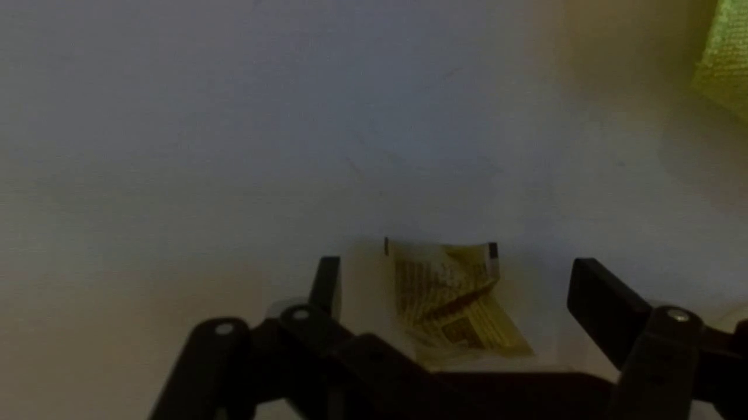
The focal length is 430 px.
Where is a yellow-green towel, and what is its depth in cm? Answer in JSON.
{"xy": [720, 79], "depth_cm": 13.0}
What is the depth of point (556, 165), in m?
0.157
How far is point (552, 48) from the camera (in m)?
0.146
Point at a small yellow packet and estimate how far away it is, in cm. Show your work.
Position in the image: (456, 321)
Opposite edges: (448, 245), (469, 359)
Size in pixels = √((469 − 448)² + (359 − 245)²) = 116 px
Physical size ≈ 4.4 cm
Depth = focal length × physical size / size in pixels = 430 × 4.4 / 116 = 16.3 cm
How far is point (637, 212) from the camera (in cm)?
15.9
